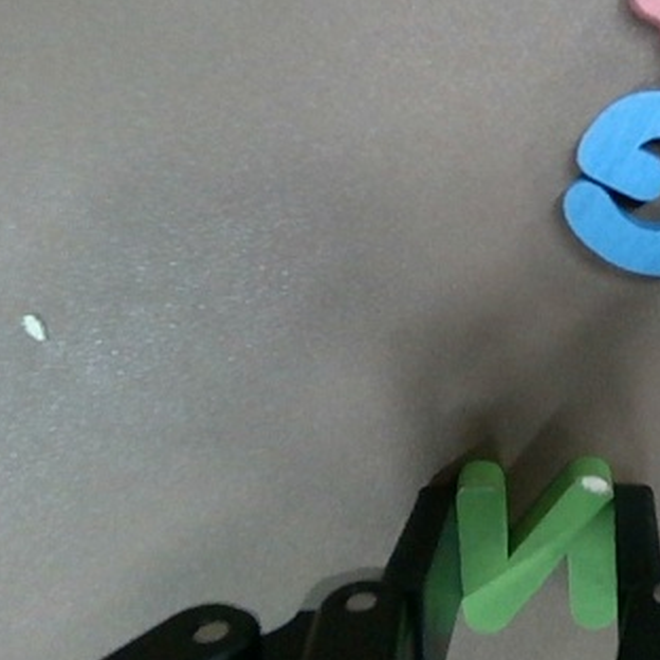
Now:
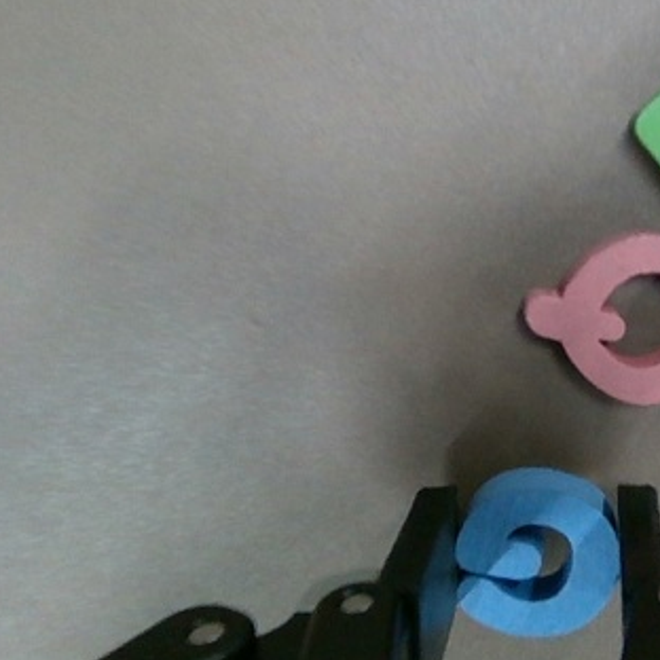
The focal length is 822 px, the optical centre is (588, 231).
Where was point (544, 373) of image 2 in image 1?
[637, 71]
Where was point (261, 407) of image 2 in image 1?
[320, 48]
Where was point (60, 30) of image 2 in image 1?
out of view
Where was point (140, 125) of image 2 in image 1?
out of view
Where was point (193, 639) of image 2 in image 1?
on the gripper
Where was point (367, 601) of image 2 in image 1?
on the gripper
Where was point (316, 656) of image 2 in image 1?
on the gripper
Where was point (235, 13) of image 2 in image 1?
out of view
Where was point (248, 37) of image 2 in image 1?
out of view
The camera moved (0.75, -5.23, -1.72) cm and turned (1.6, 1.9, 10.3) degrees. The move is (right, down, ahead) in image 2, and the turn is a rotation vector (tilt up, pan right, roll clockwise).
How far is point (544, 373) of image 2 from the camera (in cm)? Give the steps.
In image 1: (637, 71)
Lens distortion: small
Corrected for the turn = (637, 71) rotated by (-1.6, -1.9, -10.3) degrees = (582, 91)
Shift in y = 91 - 373 = -282 px
Pixels from centre = 91 - 231 = -140 px
Depth = (focal length * move down - pixels from centre * move ahead) / shift = (822 * (-5.23) - (-140) * (-1.72)) / (-282) = (-4299.06 - 240.8) / (-282) = -4539.86 / (-282) = 16.1 cm
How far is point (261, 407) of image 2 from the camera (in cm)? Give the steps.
In image 1: (320, 48)
Lens distortion: small
Corrected for the turn = (320, 48) rotated by (-1.6, -1.9, -10.3) degrees = (264, 123)
Shift in y = 123 - 407 = -284 px
Pixels from centre = 123 - 231 = -108 px
Depth = (focal length * move down - pixels from centre * move ahead) / shift = (822 * (-5.23) - (-108) * (-1.72)) / (-284) = (-4299.06 - 185.76) / (-284) = -4484.82 / (-284) = 15.8 cm
